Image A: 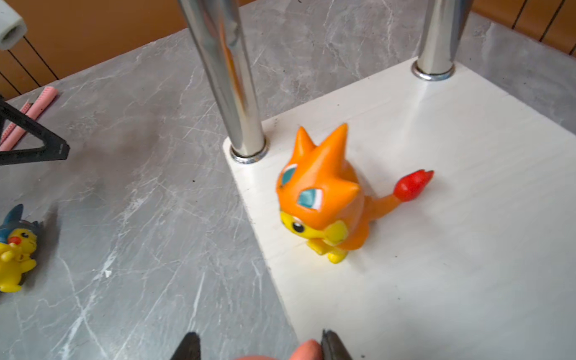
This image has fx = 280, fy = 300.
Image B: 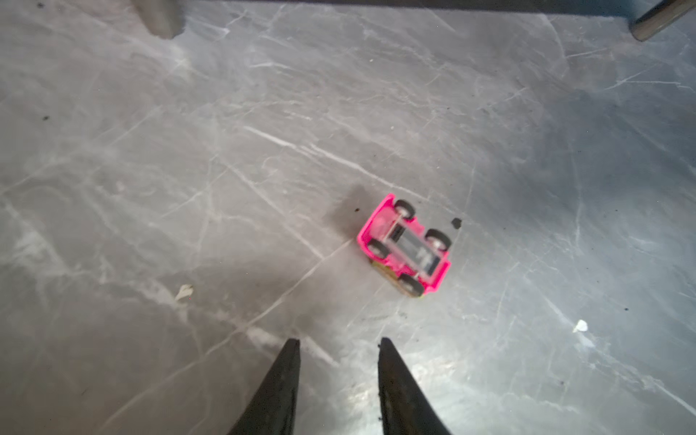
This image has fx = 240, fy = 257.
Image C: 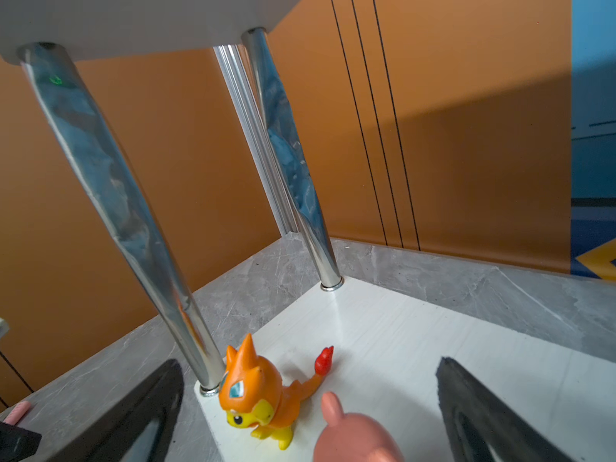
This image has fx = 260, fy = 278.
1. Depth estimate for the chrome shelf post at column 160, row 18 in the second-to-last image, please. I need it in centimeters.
14.0 centimeters.
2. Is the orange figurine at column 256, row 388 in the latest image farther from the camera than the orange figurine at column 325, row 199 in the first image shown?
Yes.
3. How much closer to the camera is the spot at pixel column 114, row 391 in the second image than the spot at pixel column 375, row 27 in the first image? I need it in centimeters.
30.8 centimeters.
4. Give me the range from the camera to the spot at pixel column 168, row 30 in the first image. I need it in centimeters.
52.2 centimeters.
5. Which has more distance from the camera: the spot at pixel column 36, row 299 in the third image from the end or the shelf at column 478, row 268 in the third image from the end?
The spot at pixel column 36, row 299 in the third image from the end.
